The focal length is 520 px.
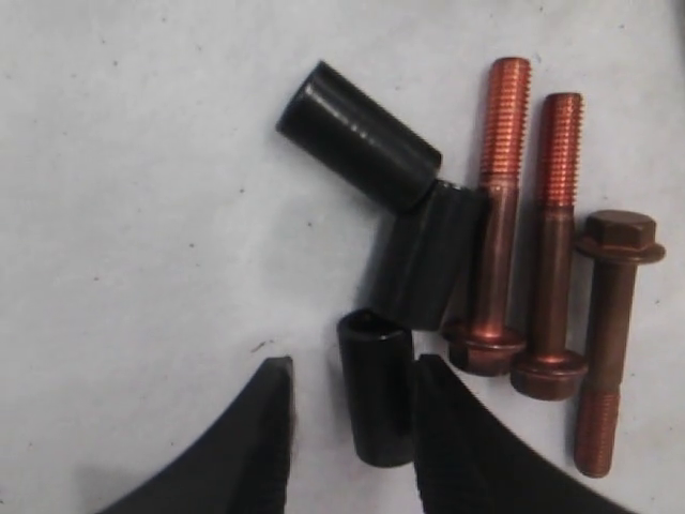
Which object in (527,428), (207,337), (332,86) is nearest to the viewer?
(332,86)

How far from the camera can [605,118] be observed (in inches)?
5.23

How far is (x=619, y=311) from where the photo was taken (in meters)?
0.131

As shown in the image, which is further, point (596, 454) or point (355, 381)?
point (596, 454)

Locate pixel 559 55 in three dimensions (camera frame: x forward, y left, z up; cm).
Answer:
(12.6, -5.0, 4.3)

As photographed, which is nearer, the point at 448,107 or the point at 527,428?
the point at 448,107

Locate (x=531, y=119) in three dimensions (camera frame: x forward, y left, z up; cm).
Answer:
(12.8, -4.4, 2.8)

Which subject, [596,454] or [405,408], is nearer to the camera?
[405,408]

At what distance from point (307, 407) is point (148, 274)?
0.054 meters

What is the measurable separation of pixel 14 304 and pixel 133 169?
0.041m

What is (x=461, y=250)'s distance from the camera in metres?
0.119

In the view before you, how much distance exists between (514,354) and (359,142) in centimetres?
6.5

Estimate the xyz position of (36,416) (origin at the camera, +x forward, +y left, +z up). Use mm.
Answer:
(127, 76, -44)

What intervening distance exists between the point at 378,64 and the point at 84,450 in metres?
0.118

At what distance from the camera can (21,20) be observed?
10.5 cm

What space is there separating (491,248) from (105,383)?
9.8 centimetres

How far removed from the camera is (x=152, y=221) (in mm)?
119

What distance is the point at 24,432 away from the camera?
12.7 cm

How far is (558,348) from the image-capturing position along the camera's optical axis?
0.425 ft

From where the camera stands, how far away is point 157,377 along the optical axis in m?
0.130

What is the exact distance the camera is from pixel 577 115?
0.404 ft

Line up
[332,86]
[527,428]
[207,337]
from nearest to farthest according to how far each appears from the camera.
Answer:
[332,86] → [207,337] → [527,428]

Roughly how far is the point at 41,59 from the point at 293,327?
0.265ft
